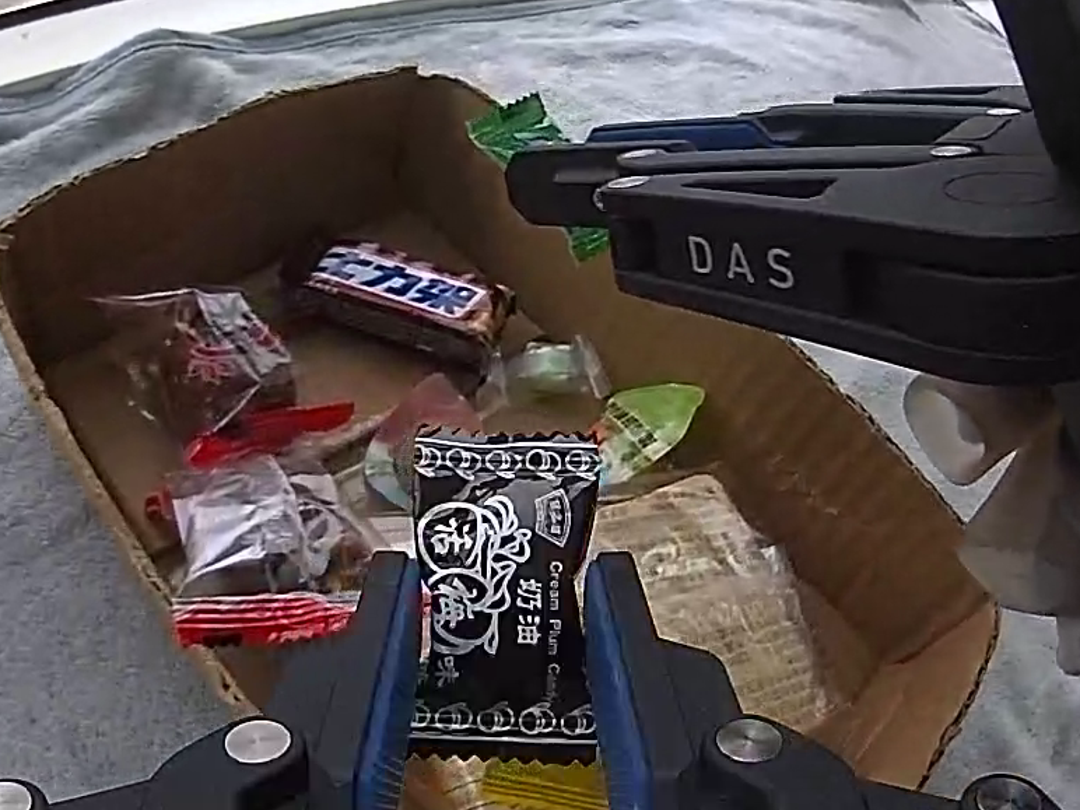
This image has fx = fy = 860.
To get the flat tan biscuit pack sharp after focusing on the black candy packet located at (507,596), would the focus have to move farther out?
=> Yes.
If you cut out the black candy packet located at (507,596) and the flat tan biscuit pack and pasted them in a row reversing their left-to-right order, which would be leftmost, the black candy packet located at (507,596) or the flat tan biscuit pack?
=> The flat tan biscuit pack.
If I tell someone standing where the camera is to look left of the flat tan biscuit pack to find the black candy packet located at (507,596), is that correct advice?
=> Yes.
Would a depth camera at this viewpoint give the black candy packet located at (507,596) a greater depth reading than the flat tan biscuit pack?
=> No.
